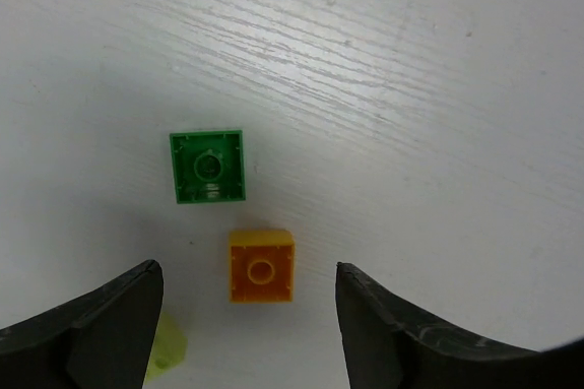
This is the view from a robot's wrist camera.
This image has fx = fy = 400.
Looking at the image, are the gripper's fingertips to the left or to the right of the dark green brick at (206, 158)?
Right
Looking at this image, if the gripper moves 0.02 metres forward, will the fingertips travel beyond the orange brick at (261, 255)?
No
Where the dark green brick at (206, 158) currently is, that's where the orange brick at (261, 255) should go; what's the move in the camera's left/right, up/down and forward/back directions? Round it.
Left: 0.02 metres, up: 0.04 metres, back: 0.02 metres
